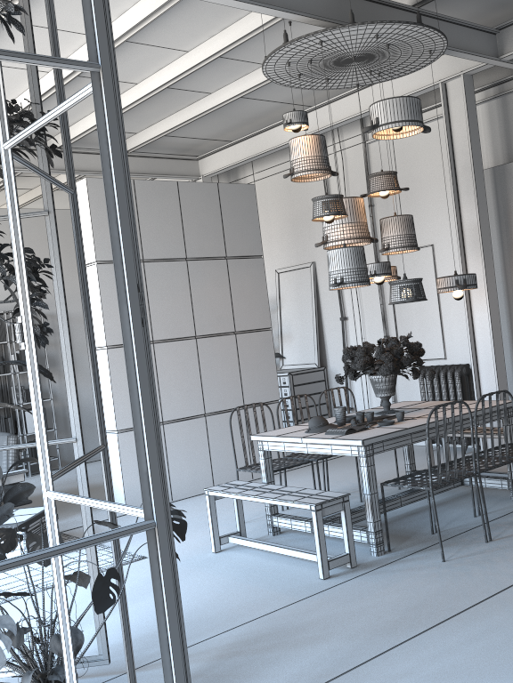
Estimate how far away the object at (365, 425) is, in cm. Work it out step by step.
Edges: (345, 425), (386, 425)
Actual span ≈ 30.7 cm
Apparent span = 386 - 345 = 41 px
Focal length ≈ 790 px
Depth = focal length · actual span / apparent span = 790 · 30.7 / 41 = 591.5 cm
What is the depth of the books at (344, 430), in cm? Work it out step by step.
Edges: (324, 433), (368, 426)
Actual span ≈ 31.9 cm
Apparent span = √((368 - 324)² + (433 - 426)²) = 45 px
Depth = focal length · actual span / apparent span = 790 · 31.9 / 45 = 560.0 cm
